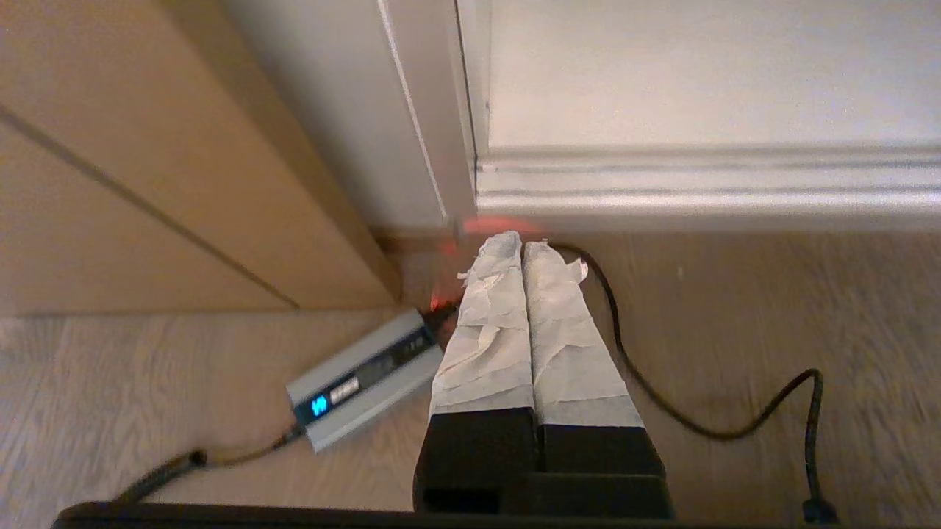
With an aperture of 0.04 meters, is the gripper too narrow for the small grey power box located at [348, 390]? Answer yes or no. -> Yes
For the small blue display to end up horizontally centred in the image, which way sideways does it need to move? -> Right
